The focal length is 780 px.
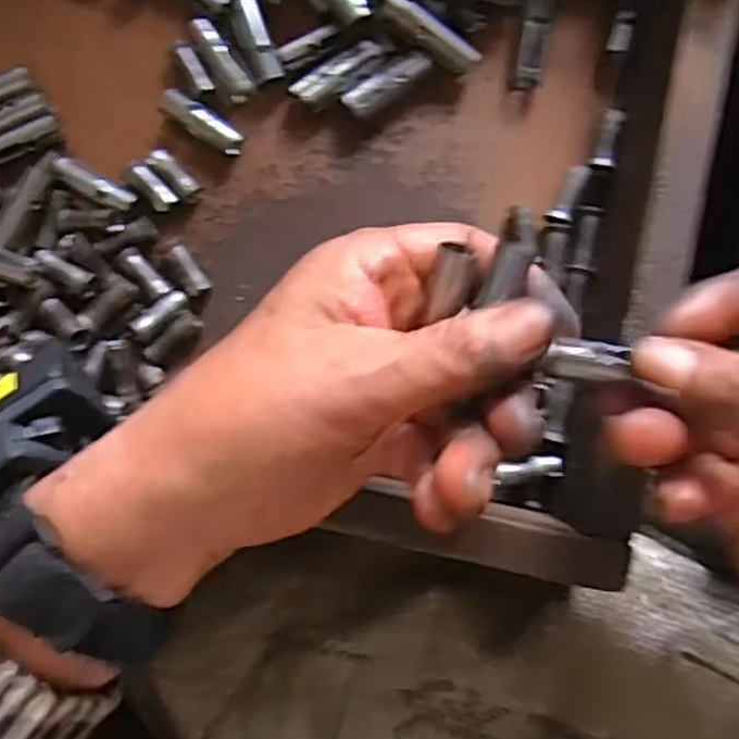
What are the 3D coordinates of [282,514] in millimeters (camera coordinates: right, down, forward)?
(-26, 43, 233)

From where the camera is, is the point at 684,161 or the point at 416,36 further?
the point at 416,36

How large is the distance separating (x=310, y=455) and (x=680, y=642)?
0.181 meters

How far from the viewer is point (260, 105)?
326 mm

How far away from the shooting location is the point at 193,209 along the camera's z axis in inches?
12.82

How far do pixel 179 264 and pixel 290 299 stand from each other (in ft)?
0.371

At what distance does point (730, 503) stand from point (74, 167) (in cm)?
27.0

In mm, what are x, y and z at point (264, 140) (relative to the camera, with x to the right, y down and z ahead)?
(-45, -97, 326)

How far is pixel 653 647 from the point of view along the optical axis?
0.306m

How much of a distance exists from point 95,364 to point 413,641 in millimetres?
168

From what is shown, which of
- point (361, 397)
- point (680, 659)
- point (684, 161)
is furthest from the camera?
point (680, 659)

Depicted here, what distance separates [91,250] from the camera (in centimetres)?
31.1

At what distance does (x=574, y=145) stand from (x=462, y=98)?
0.050 metres

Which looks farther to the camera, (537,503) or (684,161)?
(537,503)

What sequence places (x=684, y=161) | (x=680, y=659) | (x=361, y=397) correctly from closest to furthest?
(x=361, y=397) → (x=684, y=161) → (x=680, y=659)

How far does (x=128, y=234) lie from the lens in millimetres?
316

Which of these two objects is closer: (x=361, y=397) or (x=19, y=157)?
(x=361, y=397)

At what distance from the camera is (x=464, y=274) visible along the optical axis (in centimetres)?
22.8

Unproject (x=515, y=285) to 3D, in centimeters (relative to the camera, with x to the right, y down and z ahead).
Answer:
(4.2, -2.5, 22.9)

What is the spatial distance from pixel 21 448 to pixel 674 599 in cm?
24.3

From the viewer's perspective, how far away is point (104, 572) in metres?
0.217

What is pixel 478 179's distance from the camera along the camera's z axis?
0.325m

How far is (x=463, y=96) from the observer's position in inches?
12.89
